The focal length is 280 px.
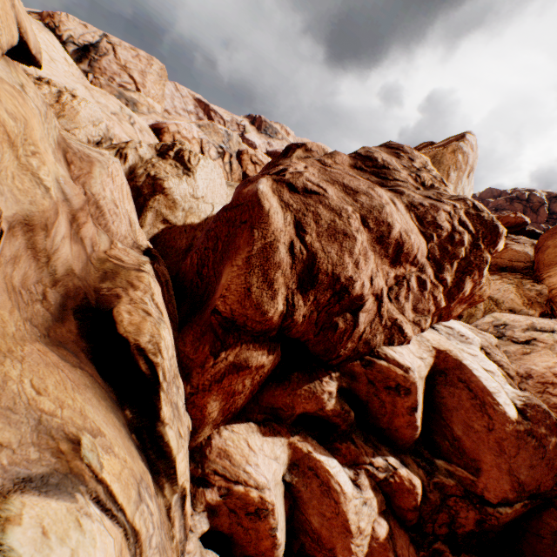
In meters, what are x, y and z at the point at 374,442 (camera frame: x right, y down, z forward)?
(3.75, 6.40, 10.87)

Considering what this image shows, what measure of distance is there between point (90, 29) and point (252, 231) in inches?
3955

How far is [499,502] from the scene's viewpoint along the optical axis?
9.19m

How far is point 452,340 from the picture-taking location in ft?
42.8

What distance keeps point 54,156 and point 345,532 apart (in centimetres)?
1530

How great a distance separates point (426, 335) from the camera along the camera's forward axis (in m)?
12.8

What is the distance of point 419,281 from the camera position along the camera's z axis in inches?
524

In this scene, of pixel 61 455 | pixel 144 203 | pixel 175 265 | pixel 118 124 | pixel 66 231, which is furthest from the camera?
pixel 118 124

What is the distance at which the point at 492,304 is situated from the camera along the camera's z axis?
24266 millimetres

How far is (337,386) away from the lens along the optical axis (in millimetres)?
10898

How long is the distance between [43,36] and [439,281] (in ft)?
133

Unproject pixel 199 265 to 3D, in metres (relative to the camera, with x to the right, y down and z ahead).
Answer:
(-3.54, -0.57, 12.52)

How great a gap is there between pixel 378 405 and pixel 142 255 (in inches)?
447

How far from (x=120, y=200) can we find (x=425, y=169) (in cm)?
1725

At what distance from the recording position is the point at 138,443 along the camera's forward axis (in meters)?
6.76

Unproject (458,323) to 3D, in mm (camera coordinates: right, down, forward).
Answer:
(10249, 2556, 15883)

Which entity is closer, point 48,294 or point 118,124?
point 48,294

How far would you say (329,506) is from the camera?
8977 millimetres

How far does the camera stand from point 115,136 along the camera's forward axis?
2816 cm

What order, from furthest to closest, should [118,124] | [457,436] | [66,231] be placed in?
1. [118,124]
2. [457,436]
3. [66,231]

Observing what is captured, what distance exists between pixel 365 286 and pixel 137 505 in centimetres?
920

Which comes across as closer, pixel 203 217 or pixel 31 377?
pixel 31 377

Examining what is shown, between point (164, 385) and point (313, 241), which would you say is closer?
point (164, 385)
